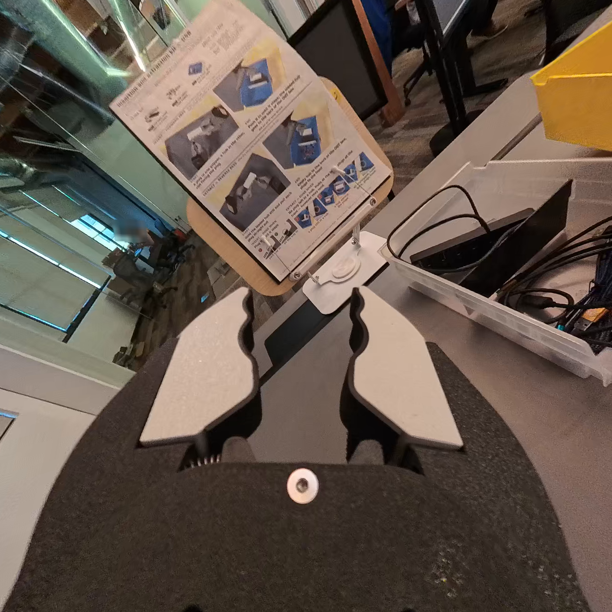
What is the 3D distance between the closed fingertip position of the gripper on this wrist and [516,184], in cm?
43.2

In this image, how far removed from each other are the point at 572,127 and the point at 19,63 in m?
4.720

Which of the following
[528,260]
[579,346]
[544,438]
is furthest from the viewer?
[528,260]

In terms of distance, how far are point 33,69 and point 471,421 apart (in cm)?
521.0

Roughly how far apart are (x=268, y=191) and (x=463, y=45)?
8.340 ft

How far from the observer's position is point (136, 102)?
1.457ft

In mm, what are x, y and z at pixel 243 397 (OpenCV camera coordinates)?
(-17, 25, 70)

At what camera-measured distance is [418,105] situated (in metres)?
2.646

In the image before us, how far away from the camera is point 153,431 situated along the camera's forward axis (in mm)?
62

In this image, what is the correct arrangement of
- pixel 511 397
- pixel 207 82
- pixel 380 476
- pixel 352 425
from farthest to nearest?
pixel 207 82 → pixel 511 397 → pixel 352 425 → pixel 380 476

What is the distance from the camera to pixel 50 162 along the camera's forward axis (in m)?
4.670

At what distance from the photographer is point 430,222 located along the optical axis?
537 millimetres

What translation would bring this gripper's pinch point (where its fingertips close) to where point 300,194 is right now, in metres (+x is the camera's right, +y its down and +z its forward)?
(-0.010, -0.191, 0.314)

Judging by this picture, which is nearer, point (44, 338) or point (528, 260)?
point (528, 260)

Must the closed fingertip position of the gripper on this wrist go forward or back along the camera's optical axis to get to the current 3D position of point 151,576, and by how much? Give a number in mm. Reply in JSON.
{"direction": "back", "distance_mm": 105}

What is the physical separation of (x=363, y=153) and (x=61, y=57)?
514.5cm

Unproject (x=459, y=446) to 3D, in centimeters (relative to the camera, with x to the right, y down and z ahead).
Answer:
(3.6, 3.3, 6.0)

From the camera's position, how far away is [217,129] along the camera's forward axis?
42.9 centimetres

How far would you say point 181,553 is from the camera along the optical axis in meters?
0.041

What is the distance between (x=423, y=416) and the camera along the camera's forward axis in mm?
67

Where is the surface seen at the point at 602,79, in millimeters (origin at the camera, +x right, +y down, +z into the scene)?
(348, -266, 301)

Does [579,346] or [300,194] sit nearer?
[579,346]

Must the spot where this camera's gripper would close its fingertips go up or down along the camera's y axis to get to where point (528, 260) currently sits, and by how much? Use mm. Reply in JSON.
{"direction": "up", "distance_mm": 58}

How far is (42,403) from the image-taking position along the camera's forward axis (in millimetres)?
2527

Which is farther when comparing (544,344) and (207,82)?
(207,82)

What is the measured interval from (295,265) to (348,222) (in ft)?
0.395

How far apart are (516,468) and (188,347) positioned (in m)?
0.093
